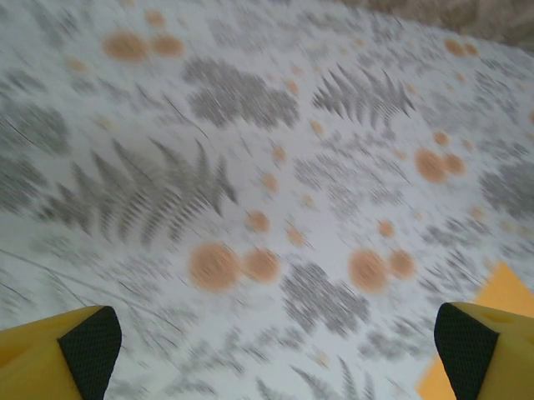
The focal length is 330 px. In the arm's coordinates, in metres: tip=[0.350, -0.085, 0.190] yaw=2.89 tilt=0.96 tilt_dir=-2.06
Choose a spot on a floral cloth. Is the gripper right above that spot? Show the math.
Floral cloth: pixel (271, 178)
Where the gripper would land: (201, 347)
Gap right in the picture ≈ 0.055 m
Gap up in the picture ≈ 0.151 m
Picture right, in the arm's axes = (cos(yaw), sin(yaw)) = (cos(2.89), sin(2.89)) = (-0.969, 0.249)
Picture up, in the arm's axes = (-sin(yaw), cos(yaw)) = (-0.249, -0.969)
Move = gap right × picture right + gap up × picture up = 0.055 × (-0.969, 0.249) + 0.151 × (-0.249, -0.969) = (-0.091, -0.133) m
Goal = tip + move = (0.350, -0.085) + (-0.091, -0.133) = (0.259, -0.218) m
Length of the move = √((-0.091)² + (-0.133)²) = 0.161 m
Lined up (within 0.02 m)? 0.161 ≥ 0.02, so no
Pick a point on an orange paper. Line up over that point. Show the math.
Orange paper: pixel (505, 293)
Where the gripper would land: (201, 347)
Gap right in the picture ≈ 0.326 m
Gap up in the picture ≈ 0.054 m
Picture right, in the arm's axes = (cos(yaw), sin(yaw)) = (cos(2.89), sin(2.89)) = (-0.969, 0.249)
Picture up, in the arm's axes = (-sin(yaw), cos(yaw)) = (-0.249, -0.969)
Move = gap right × picture right + gap up × picture up = 0.326 × (-0.969, 0.249) + 0.054 × (-0.249, -0.969) = (-0.329, 0.029) m
Goal = tip + move = (0.350, -0.085) + (-0.329, 0.029) = (0.021, -0.056) m
Length of the move = √((-0.329)² + 0.029²) = 0.330 m
Lined up before moving (within 0.02 m)? 0.330 ≥ 0.02, so no
